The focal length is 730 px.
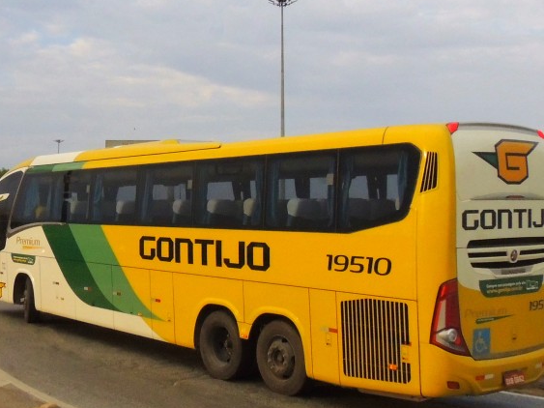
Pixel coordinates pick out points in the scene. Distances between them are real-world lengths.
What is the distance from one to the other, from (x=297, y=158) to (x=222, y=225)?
157 centimetres

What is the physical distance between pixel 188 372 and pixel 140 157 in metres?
3.43

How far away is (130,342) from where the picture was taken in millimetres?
12650

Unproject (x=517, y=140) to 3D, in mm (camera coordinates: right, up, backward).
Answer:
(2595, 669, -7696)

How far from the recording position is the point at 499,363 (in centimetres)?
724

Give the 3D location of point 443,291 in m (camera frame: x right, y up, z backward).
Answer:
(1.63, -0.83, -6.93)

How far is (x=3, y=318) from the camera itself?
49.9 feet

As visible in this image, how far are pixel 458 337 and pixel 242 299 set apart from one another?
3191 mm

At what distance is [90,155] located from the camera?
1271cm

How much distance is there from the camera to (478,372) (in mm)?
7069

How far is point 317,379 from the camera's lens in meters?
8.24

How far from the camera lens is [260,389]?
30.4 feet

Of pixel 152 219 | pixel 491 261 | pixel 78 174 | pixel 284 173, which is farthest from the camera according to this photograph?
pixel 78 174

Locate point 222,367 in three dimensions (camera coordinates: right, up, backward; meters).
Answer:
(-0.66, -2.19, -9.72)

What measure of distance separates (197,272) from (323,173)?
2.68 m

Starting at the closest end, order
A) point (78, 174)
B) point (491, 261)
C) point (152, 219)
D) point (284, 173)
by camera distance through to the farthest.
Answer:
point (491, 261) → point (284, 173) → point (152, 219) → point (78, 174)

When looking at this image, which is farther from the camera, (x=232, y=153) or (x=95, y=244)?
(x=95, y=244)

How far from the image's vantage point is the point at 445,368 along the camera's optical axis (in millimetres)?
6918

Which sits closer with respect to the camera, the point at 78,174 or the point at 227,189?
the point at 227,189

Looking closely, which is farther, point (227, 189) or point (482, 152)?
point (227, 189)

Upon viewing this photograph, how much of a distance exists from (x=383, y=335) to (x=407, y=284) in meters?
0.61

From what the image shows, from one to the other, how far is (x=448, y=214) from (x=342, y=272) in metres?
1.45

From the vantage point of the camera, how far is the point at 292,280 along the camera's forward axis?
28.0 feet
